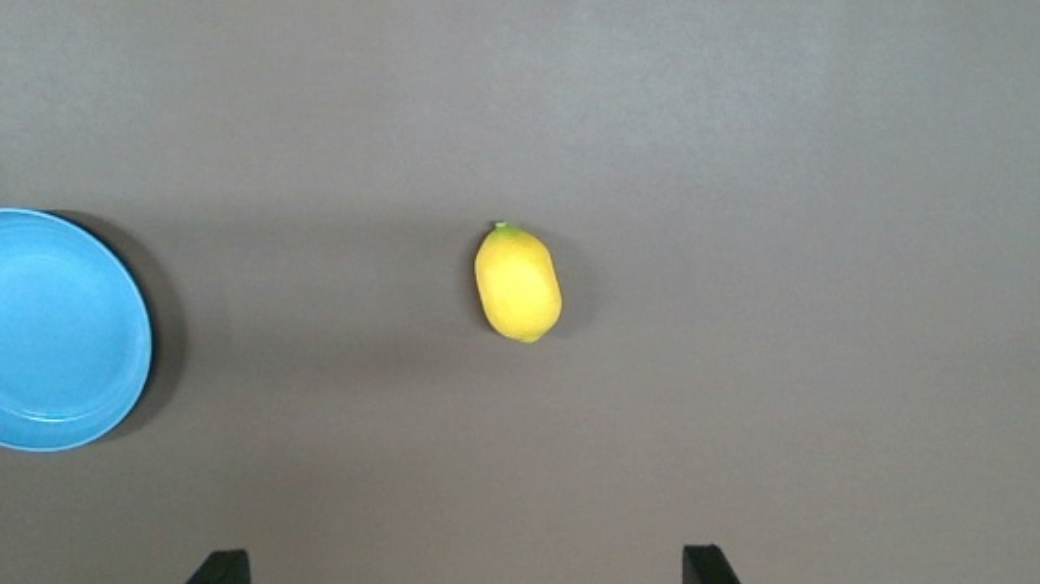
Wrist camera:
**For the blue plate at <27, 331> to come early in a sideways sweep across the picture, which side should the sweep start on, right or left?**
Left

**Is the claim 'the blue plate at <27, 331> is not on the right side of the photo' correct?**
Yes

